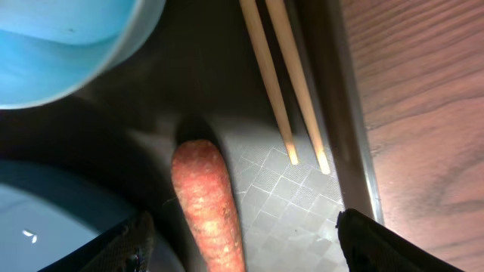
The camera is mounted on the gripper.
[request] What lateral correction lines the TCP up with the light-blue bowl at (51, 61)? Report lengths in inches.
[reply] About 3.3 in left.
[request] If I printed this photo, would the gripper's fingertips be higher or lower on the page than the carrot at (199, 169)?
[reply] In the photo, the gripper's fingertips appear lower than the carrot at (199, 169).
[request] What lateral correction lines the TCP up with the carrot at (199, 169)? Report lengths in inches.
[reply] About 0.8 in left.
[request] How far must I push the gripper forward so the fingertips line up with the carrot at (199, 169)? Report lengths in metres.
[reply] That'd be 0.027 m.
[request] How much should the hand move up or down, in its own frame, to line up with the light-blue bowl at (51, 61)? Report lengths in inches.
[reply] It's 2.2 in up.
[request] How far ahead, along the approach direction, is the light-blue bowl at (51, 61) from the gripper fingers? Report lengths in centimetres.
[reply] About 3.9 cm.
